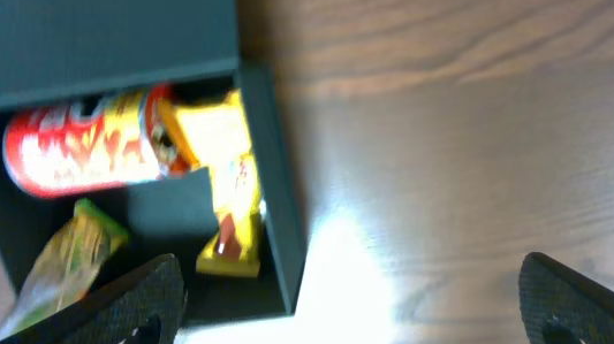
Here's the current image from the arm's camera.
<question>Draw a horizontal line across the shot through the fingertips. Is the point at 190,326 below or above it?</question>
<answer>below</answer>
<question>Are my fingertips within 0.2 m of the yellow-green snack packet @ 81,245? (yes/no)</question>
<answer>no</answer>
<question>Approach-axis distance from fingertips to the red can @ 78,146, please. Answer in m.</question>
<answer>0.152 m</answer>
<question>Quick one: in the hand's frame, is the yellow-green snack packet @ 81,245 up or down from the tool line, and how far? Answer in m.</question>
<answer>0.122 m down</answer>
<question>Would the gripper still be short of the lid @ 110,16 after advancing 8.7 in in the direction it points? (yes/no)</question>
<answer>no</answer>
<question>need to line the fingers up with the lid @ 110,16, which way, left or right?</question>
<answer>left</answer>
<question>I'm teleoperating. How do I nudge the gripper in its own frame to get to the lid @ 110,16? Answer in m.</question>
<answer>0.152 m left, 0.048 m up, 0.176 m forward</answer>
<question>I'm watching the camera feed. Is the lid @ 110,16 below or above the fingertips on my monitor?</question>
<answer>above</answer>
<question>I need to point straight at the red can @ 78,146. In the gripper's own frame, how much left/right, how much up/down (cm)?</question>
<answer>18.0 cm left, 3.3 cm down</answer>
